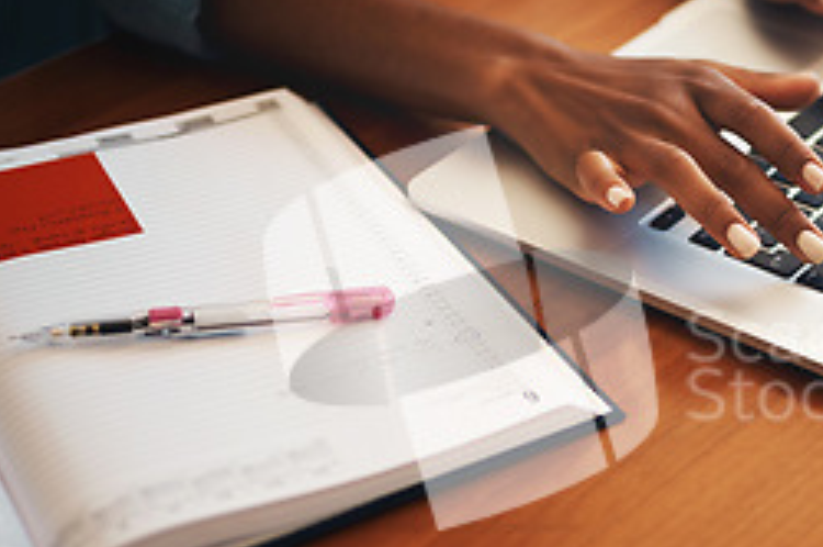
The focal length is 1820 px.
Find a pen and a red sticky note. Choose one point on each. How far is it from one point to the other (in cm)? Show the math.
Pen: pixel (225, 317), depth ≈ 67.9 cm
Red sticky note: pixel (31, 209), depth ≈ 73.1 cm
Difference across the image ≈ 10.0 cm
Depth difference = 73.1 − 67.9 = 5.2 cm
Straight-line distance = √(difference across the image² + depth difference²) = √(10.0² + 5.2²) = 11.3 cm
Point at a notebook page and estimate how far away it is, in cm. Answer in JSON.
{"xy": [222, 390], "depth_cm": 65.6}
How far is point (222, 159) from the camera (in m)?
0.773
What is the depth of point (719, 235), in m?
0.708
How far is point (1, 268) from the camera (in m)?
0.699
